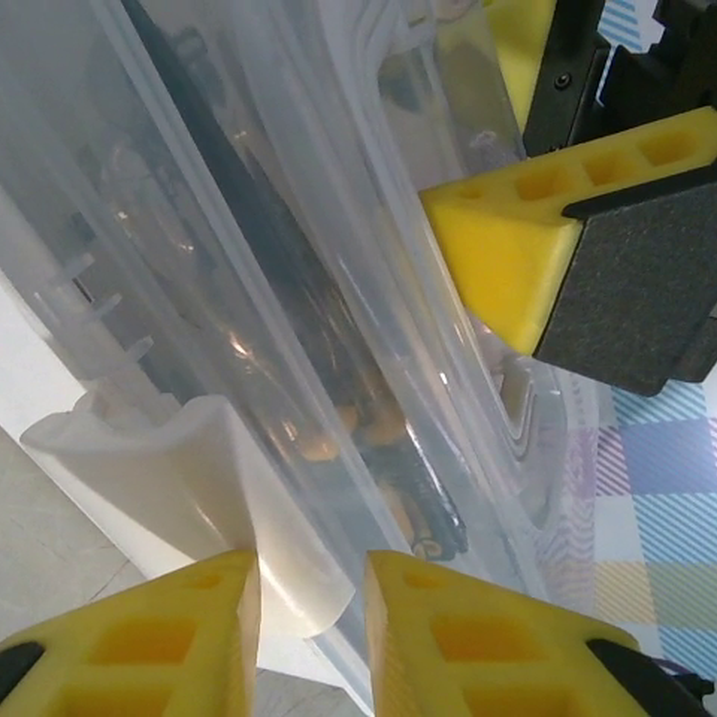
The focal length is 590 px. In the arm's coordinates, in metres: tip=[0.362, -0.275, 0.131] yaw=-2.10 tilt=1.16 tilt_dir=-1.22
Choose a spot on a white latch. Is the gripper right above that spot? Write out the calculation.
White latch: at (175, 471)
Where the gripper would land: (293, 582)
Gap right in the picture ≈ -0.022 m
Gap up in the picture ≈ 0.016 m
Picture right, in the arm's axes = (cos(yaw), sin(yaw)) = (cos(-2.10), sin(-2.10)) = (-0.505, -0.863)
Picture up, in the arm's axes = (-sin(yaw), cos(yaw)) = (0.863, -0.505)
Move = gap right × picture right + gap up × picture up = -0.022 × (-0.505, -0.863) + 0.016 × (0.863, -0.505) = (0.025, 0.011) m
New position = tip + move = (0.362, -0.275) + (0.025, 0.011) = (0.387, -0.264) m
Distance to move = √(0.025² + 0.011²) = 0.027 m
Lined up (within 0.02 m)? 0.027 ≥ 0.02, so no
